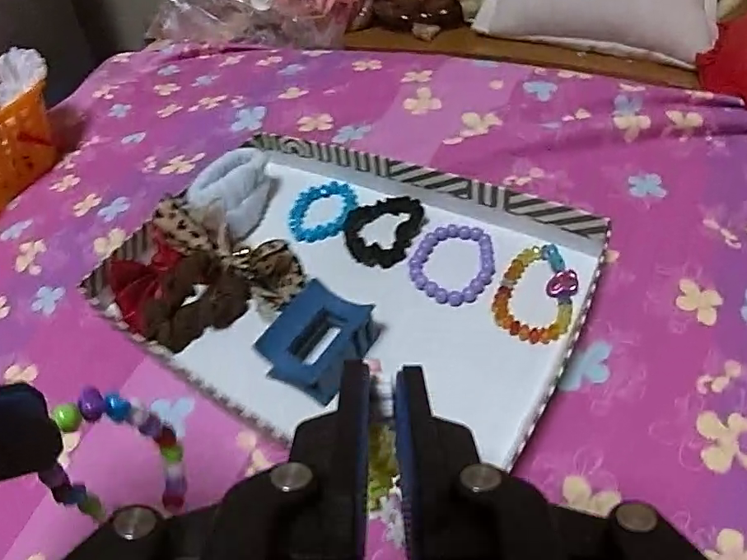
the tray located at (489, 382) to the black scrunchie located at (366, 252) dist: 13.3 cm
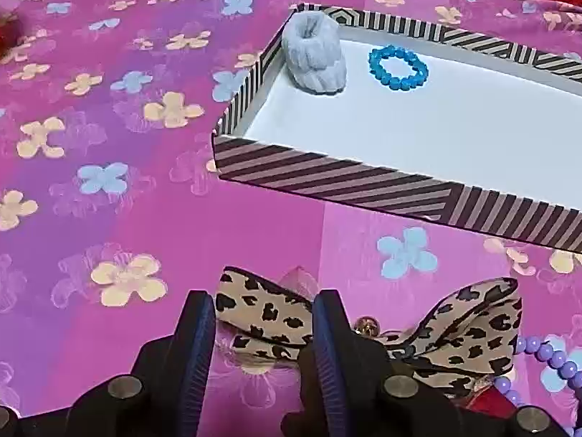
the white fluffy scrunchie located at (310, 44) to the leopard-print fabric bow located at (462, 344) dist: 24.3 cm
